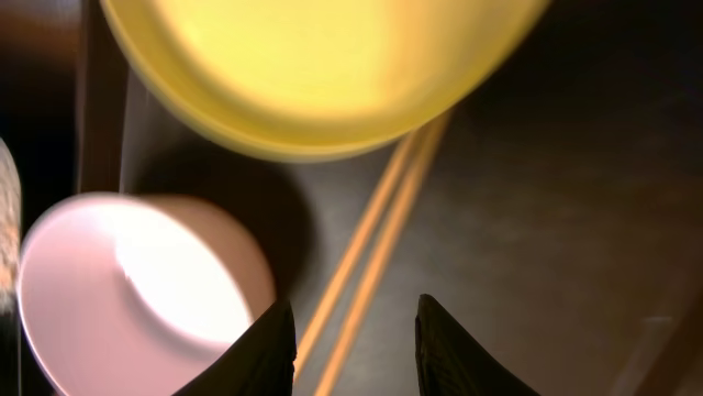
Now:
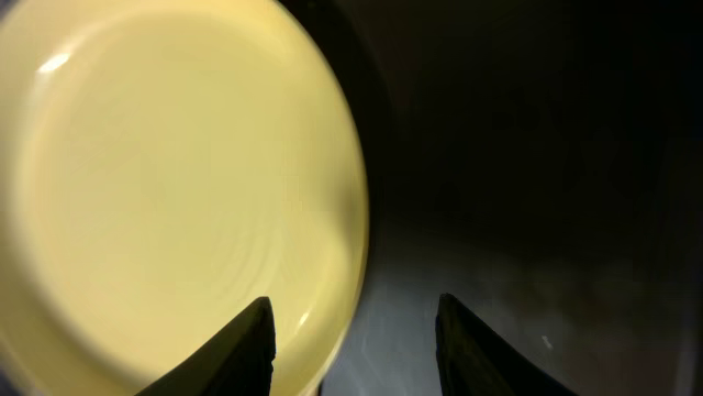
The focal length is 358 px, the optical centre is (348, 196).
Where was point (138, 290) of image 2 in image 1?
[269, 20]
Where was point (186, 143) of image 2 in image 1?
out of view
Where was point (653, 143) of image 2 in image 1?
out of view
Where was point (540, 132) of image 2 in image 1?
out of view
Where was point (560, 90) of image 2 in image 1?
out of view
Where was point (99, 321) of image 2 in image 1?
[217, 51]
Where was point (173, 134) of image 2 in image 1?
out of view
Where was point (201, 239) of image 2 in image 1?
out of view
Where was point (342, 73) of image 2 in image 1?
out of view
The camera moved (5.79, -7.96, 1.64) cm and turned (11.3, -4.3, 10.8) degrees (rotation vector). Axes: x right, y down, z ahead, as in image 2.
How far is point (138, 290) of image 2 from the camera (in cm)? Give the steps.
In image 1: (269, 20)
Lens distortion: small
Without the rotation = (269, 20) rotated by (-11.3, 4.3, -10.8) degrees = (278, 116)
Disparity in y = 116 - 290 = -174 px
Pixels from centre = 116 - 196 = -80 px
Depth = (focal length × move down - pixels from centre × move ahead) / disparity = (358 × (-7.96) - (-80) × 1.64) / (-174) = (-2849.68 - (-131.2)) / (-174) = -2718.48 / (-174) = 15.6 cm
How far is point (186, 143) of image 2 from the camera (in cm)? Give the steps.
In image 1: out of view, so can't triangulate
Depth by eye ≈ 14.2 cm
